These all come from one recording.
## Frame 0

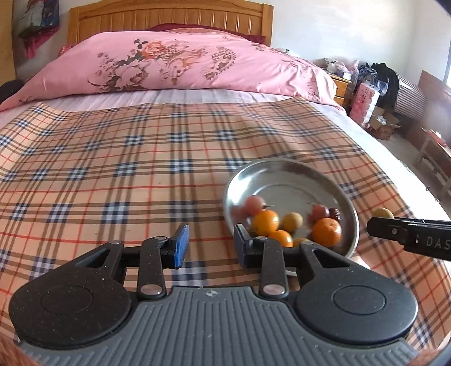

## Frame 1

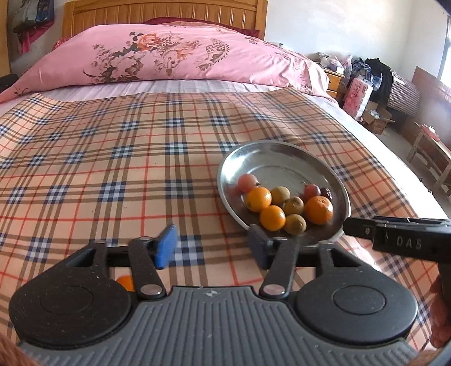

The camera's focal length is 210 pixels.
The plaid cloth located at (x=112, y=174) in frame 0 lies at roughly thirty-three centimetres from the camera.
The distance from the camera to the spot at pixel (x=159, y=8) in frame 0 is one hundred thirty-six centimetres.
